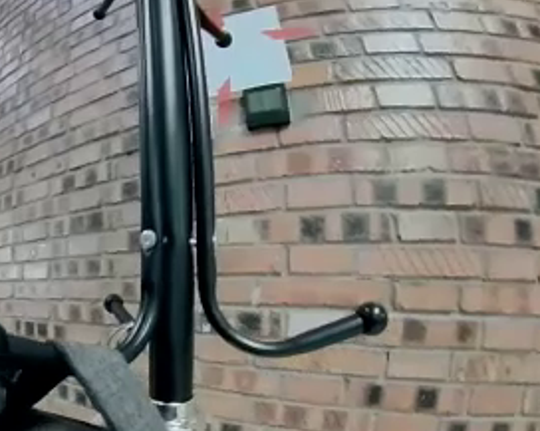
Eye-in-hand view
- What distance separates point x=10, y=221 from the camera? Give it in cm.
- The depth is 71.7 cm.
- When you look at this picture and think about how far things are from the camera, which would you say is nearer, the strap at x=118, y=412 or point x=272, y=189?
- the strap at x=118, y=412
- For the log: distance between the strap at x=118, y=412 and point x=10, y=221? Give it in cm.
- Straight line: 96.0 cm.
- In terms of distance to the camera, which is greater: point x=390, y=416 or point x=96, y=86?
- Point x=96, y=86 is further away.
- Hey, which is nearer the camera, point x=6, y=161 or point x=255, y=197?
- Point x=255, y=197 is closest.
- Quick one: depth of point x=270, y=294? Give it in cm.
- Somewhere near 58.5 cm.
